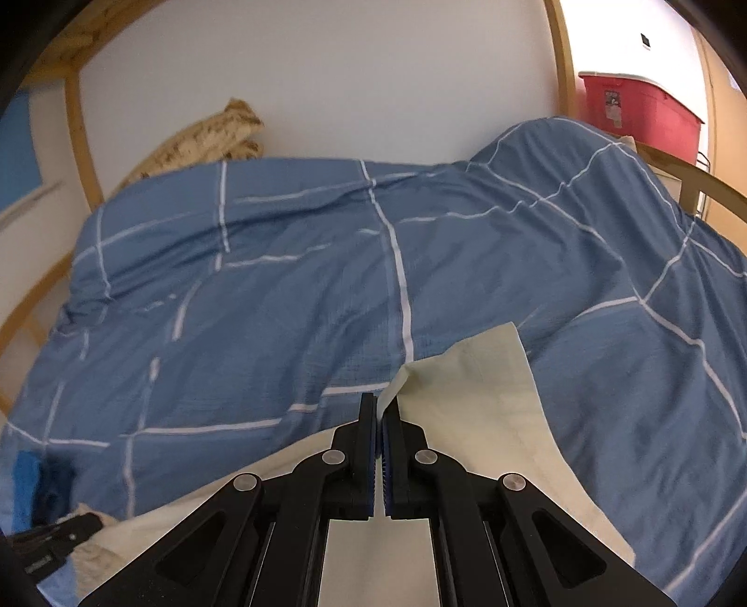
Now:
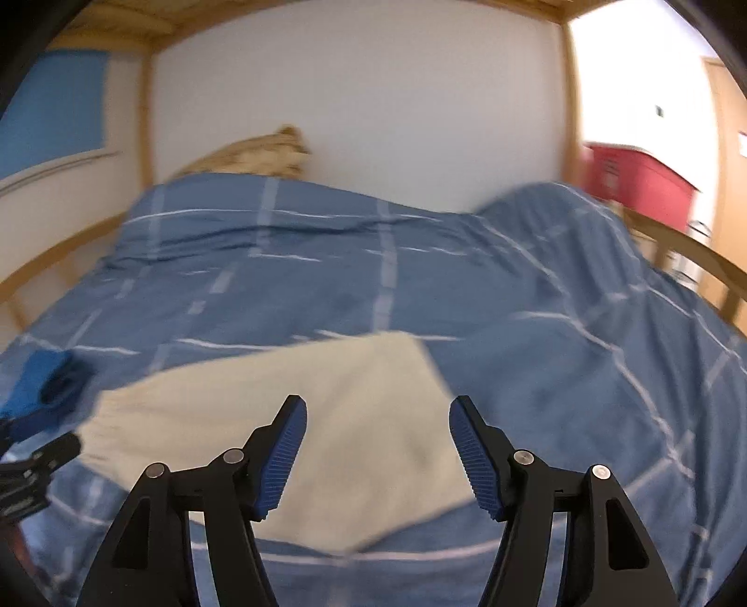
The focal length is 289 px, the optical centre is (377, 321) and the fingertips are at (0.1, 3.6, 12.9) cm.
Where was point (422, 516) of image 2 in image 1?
out of view
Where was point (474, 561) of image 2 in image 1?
out of view
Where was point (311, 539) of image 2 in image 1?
out of view
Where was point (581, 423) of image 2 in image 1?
[681, 459]
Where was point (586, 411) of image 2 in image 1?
[684, 440]
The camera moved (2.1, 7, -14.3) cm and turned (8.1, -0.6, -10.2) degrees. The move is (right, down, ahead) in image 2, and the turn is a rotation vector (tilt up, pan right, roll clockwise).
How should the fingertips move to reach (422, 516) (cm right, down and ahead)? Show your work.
Same point in image 1: out of view, so can't triangulate
Depth by eye ≈ 17.7 cm
Right of the camera ≈ 3.3 cm
Down from the camera ≈ 14.5 cm
Offset = (right, down, depth) - fingertips = (3.3, 14.5, 17.7) - (0.1, 3.6, 12.9) = (3.2, 10.9, 4.8) cm
Would the fingertips close on that exact spot? no
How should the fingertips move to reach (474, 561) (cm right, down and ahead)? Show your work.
Same point in image 1: out of view, so can't triangulate
Depth by eye ≈ 14.4 cm
Right of the camera ≈ 6.9 cm
Down from the camera ≈ 17.1 cm
Offset = (right, down, depth) - fingertips = (6.9, 17.1, 14.4) - (0.1, 3.6, 12.9) = (6.8, 13.5, 1.5) cm
Would the fingertips close on that exact spot? no
